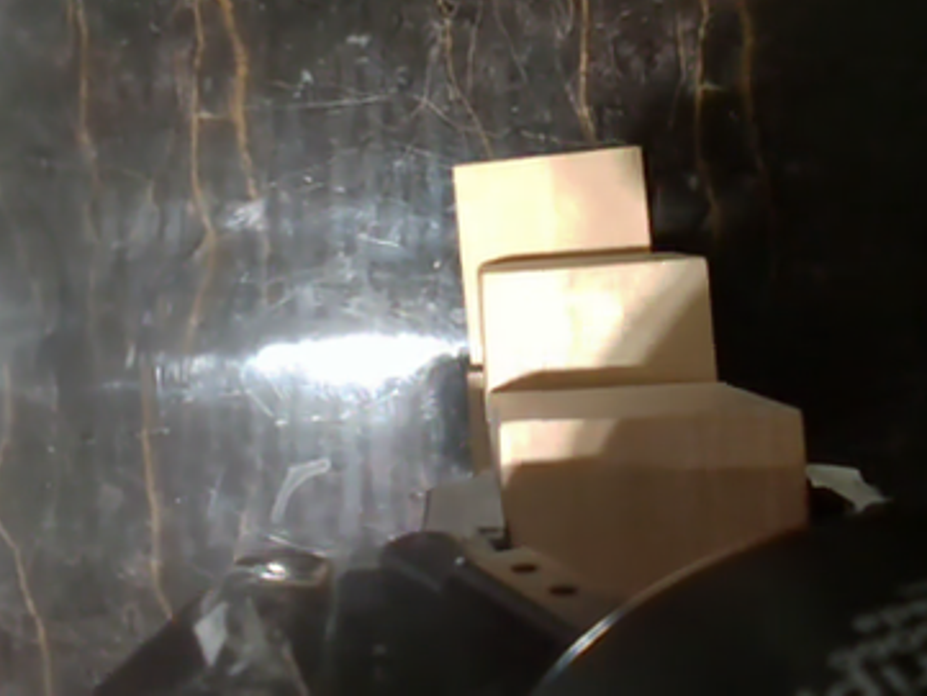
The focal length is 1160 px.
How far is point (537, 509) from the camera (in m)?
0.175
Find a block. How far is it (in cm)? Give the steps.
Position in the image: (650, 468)
Endpoints: (504, 489), (805, 489)
Span in pixels = 805 − 504 = 301 px
Physical span ≈ 4.4 cm
Distance from the camera = focal length × physical span ÷ span in pixels = 1160 × 4.4 ÷ 301 = 17.0 cm
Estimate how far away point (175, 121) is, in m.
0.342
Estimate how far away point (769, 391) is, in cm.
33.3
